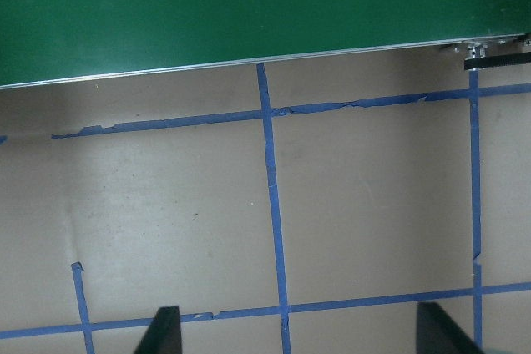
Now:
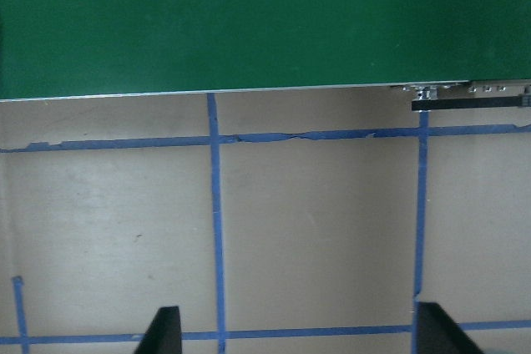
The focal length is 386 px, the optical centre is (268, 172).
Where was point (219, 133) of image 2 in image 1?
[271, 106]
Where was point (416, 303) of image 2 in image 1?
[476, 265]
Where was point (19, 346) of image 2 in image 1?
[81, 333]
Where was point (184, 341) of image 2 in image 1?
[247, 318]
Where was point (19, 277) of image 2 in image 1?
[79, 263]
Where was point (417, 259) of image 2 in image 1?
[475, 220]
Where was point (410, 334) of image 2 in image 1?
[470, 297]
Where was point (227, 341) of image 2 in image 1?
[290, 315]
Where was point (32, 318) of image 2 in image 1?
[92, 304]
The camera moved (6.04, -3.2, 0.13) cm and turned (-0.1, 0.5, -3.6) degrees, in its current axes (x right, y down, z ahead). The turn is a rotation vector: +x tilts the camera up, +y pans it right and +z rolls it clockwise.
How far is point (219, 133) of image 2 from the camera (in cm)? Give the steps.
Same point in image 1: (271, 106)
Lens distortion: small
Corrected for the turn = (271, 106) rotated by (0.1, -0.5, 3.6) degrees = (272, 106)
Parallax in x = 272 - 219 = 53 px
Pixels from centre = 272 - 268 = 4 px
Depth = (focal length * move right - pixels from centre * move ahead) / parallax = (386 * 6.04 - 4 * 0.13) / 53 = (2331.44 - 0.52) / 53 = 2330.92 / 53 = 44.0 cm
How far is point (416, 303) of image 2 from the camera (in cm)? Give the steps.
Same point in image 1: (476, 265)
Lens distortion: small
Corrected for the turn = (476, 265) rotated by (0.1, -0.5, 3.6) degrees = (465, 277)
Parallax in x = 465 - 416 = 49 px
Pixels from centre = 465 - 268 = 197 px
Depth = (focal length * move right - pixels from centre * move ahead) / parallax = (386 * 6.04 - 197 * 0.13) / 49 = (2331.44 - 25.61) / 49 = 2305.83 / 49 = 47.1 cm
